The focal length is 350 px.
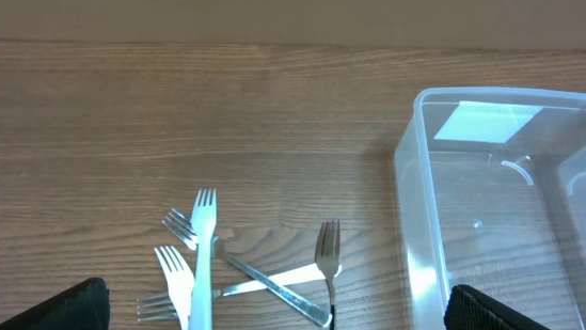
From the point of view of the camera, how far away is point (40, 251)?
33.5cm

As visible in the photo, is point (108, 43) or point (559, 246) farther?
point (108, 43)

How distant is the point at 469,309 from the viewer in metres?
0.086

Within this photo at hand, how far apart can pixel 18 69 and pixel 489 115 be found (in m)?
0.562

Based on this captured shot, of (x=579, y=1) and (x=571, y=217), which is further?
(x=579, y=1)

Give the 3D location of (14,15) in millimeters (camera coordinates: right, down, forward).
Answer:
(-348, -187, 419)

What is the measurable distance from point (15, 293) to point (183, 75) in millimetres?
297

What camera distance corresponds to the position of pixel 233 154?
0.396 meters

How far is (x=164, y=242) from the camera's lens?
1.136 ft

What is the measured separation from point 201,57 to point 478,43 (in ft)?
1.229

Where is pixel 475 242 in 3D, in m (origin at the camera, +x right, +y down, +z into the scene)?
(0.190, 0.081, 0.365)

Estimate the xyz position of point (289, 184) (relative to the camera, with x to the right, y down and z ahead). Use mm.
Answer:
(-4, 21, 383)

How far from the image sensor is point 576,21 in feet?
1.476

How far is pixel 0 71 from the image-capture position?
0.432 m

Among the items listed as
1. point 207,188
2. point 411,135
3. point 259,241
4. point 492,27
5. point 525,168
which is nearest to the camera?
point 411,135

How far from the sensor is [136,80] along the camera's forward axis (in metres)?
0.436

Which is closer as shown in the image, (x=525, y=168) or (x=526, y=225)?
(x=526, y=225)

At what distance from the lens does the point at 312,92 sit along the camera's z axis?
0.441 metres

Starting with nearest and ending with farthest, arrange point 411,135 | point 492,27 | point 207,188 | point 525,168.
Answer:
point 411,135 < point 207,188 < point 525,168 < point 492,27

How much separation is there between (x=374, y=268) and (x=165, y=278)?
0.675 feet

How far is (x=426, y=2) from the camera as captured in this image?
41.9 cm

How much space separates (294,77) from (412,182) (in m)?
0.210

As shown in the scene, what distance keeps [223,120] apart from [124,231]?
0.545ft
